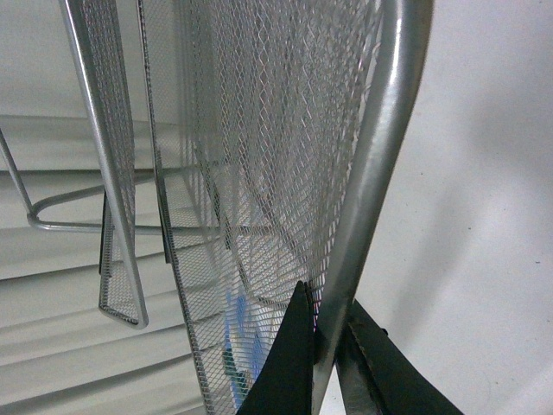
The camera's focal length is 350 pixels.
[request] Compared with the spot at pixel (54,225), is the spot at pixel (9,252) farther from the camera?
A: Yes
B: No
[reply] A
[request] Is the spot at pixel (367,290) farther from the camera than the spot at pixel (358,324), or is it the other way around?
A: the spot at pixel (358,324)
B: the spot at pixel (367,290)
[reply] B
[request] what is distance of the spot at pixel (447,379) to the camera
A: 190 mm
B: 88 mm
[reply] A
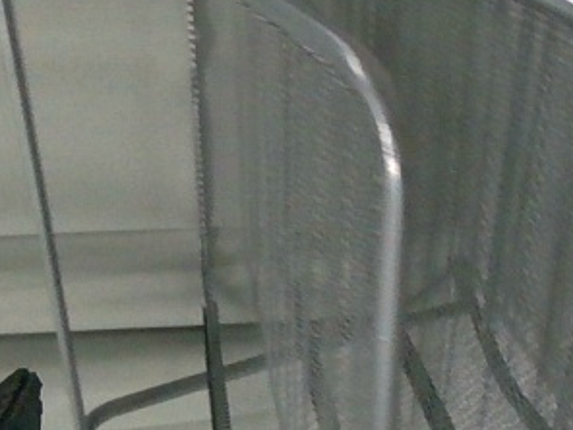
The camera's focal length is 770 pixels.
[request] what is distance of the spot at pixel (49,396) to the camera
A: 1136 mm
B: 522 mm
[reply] B
